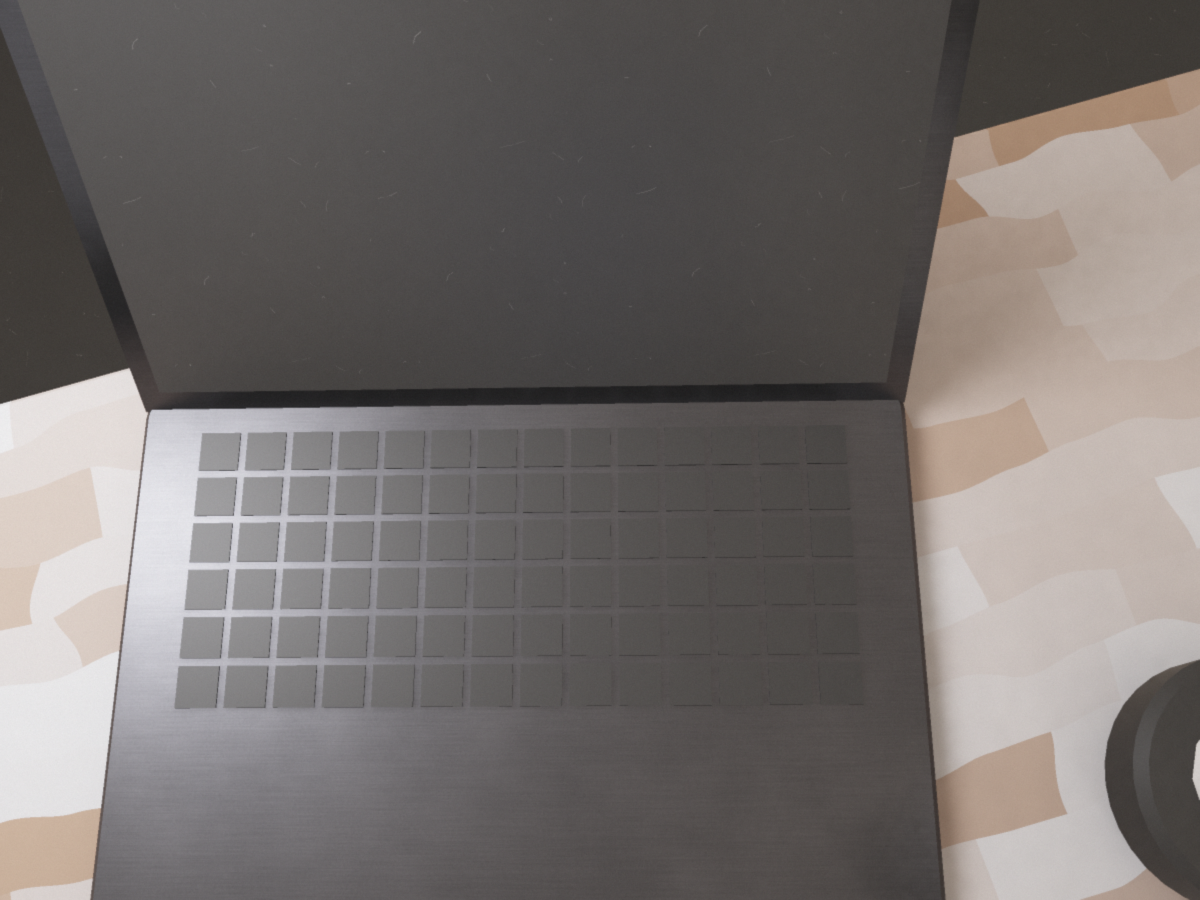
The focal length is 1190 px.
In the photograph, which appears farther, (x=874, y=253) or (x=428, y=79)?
(x=874, y=253)

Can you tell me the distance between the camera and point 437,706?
0.45 m

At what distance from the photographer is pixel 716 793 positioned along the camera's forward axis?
17.37 inches

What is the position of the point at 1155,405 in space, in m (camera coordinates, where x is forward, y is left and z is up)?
(0.492, -0.230, 0.018)

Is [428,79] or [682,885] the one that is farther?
[682,885]

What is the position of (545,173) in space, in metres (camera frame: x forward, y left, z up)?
(0.417, 0.019, 0.097)

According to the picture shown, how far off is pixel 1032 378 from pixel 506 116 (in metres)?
0.25

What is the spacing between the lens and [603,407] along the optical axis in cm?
48.7

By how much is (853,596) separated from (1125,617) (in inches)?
4.29

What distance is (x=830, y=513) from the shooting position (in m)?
0.47

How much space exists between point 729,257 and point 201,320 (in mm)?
205

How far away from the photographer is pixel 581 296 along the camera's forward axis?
0.45m

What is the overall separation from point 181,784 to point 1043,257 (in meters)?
0.41

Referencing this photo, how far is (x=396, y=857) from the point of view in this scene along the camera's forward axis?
0.44m

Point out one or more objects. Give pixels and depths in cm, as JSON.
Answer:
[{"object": "laptop", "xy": [513, 439], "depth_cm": 48.4}]

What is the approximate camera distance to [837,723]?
1.467 feet

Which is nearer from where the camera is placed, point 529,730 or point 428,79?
point 428,79

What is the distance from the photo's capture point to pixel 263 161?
41.5 centimetres
